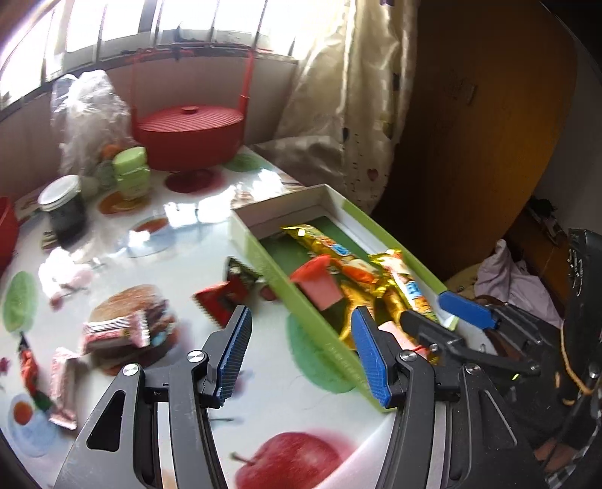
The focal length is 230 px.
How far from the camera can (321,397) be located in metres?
0.160

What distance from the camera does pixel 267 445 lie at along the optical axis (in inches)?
4.89

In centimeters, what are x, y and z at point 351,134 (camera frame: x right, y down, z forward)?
(14.4, -32.2, 55.8)

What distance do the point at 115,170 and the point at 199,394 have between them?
32.2 cm

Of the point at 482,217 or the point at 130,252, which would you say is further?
the point at 482,217

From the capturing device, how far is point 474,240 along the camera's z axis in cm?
73.2

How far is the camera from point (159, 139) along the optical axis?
28.9 centimetres

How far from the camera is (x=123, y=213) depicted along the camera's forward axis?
9.56 inches

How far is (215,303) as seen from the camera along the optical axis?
18.2 centimetres

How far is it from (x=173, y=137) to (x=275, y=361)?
345 millimetres

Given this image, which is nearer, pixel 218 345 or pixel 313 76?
pixel 218 345

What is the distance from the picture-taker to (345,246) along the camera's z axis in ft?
0.933

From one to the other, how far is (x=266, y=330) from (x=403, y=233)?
3.023 feet

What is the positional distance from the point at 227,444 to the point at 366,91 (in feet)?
2.426

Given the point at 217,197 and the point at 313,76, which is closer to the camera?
the point at 217,197

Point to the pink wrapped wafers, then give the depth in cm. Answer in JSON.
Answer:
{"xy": [116, 332], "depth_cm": 13.3}

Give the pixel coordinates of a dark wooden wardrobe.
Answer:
[485,124]

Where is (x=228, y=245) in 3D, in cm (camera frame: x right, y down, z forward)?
(-7.8, -0.7, 24.8)

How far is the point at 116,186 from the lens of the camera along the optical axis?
0.277 metres
